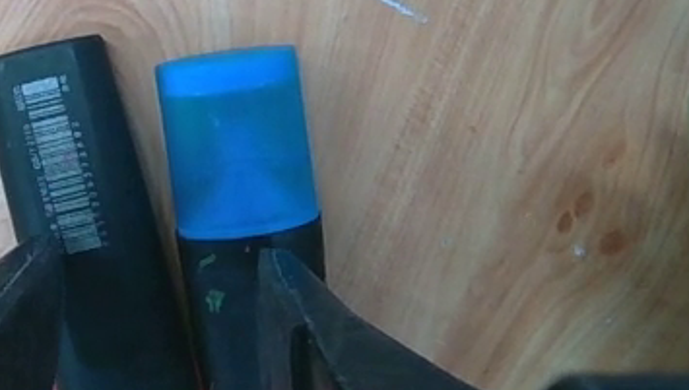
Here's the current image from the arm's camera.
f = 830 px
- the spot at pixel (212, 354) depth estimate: 15.7 cm
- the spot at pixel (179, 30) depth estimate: 15.5 cm
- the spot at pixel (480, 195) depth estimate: 17.7 cm
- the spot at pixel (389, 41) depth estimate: 16.4 cm
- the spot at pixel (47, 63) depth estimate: 14.0 cm
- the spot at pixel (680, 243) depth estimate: 18.8 cm
